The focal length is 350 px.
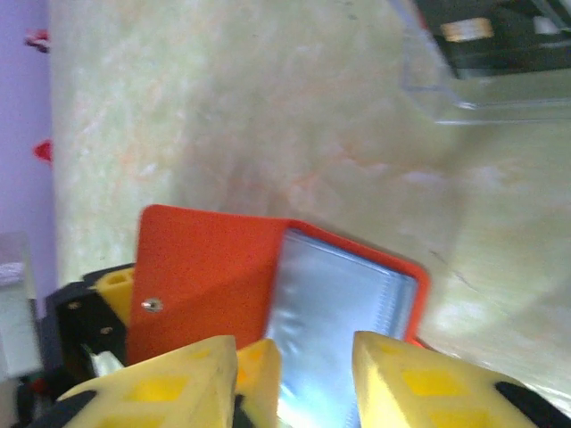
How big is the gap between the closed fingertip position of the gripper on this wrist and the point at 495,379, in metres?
0.047

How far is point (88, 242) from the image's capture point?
1.338ft

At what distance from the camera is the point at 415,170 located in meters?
0.142

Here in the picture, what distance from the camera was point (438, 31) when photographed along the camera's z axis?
0.104 meters

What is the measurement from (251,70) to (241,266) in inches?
4.52

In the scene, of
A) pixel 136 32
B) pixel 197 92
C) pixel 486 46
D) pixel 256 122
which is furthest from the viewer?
pixel 136 32

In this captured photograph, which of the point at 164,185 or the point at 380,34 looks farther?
the point at 164,185

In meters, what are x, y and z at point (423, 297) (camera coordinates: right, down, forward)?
(0.055, 0.034, 0.141)

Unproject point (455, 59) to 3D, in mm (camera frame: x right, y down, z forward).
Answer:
(56, -52, 115)

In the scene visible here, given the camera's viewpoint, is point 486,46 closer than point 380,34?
Yes

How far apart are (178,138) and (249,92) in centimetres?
8.3

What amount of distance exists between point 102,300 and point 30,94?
20.73 inches

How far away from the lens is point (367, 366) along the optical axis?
0.257ft

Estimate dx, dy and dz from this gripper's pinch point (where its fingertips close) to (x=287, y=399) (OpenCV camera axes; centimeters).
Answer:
(-0.2, 6.7, 9.9)

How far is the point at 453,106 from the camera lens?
0.130m

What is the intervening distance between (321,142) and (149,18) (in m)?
0.217

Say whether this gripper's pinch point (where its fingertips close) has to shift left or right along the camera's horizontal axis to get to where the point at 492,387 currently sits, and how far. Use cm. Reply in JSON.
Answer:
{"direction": "right", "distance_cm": 3.5}

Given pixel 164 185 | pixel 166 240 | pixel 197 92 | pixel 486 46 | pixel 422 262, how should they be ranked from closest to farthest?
pixel 486 46 → pixel 422 262 → pixel 166 240 → pixel 197 92 → pixel 164 185

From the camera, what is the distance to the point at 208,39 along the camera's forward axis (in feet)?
0.765

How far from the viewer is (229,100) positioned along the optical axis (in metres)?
0.220

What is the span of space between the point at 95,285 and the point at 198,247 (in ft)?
0.244

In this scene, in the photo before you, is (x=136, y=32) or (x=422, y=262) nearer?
(x=422, y=262)

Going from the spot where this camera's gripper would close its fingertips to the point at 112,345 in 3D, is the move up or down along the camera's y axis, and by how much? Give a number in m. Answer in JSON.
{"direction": "down", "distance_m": 0.040}

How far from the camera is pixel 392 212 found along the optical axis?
0.149m

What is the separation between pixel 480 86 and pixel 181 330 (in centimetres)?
17.1

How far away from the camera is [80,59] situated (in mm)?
402

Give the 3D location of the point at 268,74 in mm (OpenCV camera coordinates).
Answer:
(-11, -79, 196)
